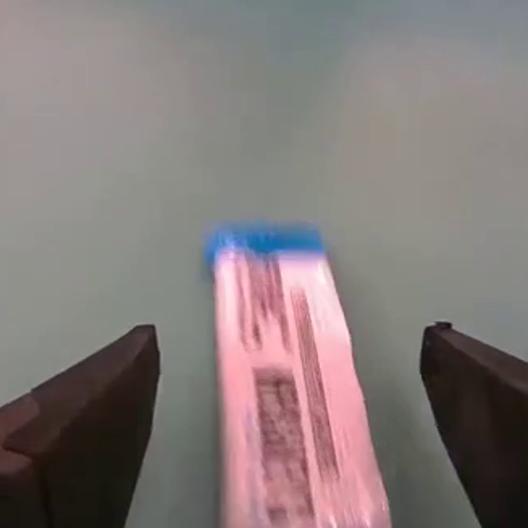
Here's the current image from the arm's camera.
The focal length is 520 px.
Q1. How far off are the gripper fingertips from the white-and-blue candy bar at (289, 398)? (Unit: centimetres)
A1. 1.2cm

